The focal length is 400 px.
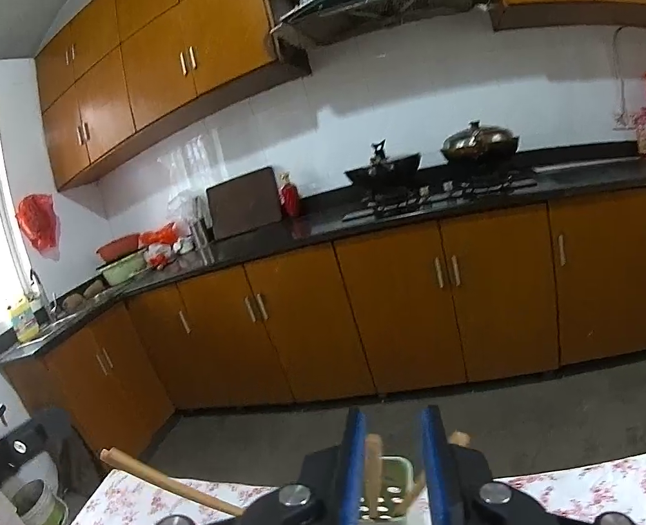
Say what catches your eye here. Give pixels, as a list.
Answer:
- white bucket (40, 509)

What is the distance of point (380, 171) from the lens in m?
1.438

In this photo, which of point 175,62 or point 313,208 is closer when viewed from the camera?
point 175,62

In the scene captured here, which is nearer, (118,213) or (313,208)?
(313,208)

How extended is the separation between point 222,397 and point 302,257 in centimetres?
87.0

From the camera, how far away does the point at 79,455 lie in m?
1.403

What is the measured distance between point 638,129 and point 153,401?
106.77 inches

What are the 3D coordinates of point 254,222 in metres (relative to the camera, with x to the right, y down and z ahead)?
(-0.357, -0.209, 2.035)

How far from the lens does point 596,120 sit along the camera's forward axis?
1444mm

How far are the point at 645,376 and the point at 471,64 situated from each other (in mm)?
1543

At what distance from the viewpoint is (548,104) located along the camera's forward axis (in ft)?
4.944

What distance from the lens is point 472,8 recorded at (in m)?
1.467

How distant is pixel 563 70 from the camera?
143.3 centimetres

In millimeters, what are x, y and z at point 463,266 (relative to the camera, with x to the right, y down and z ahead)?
(479, 8, 1300)

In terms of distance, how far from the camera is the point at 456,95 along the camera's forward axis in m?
1.636

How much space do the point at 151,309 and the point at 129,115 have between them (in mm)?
974

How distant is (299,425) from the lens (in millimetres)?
1624

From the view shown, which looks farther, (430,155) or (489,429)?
(430,155)
